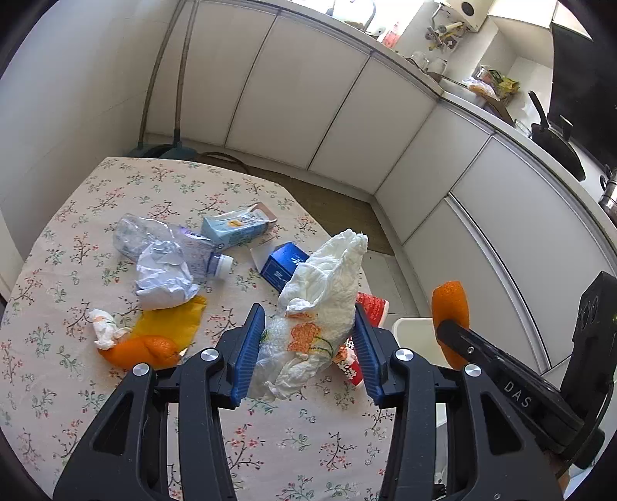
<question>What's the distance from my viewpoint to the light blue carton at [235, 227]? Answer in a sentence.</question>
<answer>The depth is 34.0 cm.</answer>
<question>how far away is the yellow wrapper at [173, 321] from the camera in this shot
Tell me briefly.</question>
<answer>23.8 cm.</answer>
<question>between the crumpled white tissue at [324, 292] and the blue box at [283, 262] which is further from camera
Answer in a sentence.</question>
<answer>The blue box is farther.</answer>
